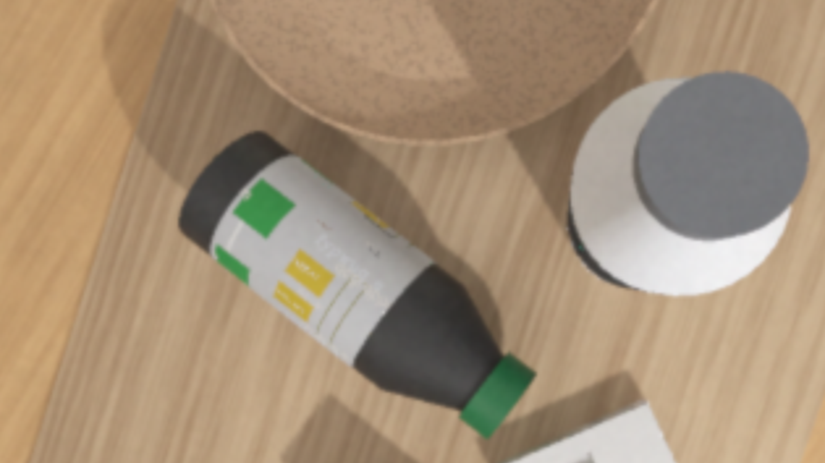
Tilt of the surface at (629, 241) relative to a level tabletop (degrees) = 68
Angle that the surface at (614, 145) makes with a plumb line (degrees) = 22
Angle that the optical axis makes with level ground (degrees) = 79
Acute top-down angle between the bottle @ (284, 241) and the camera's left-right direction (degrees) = 38
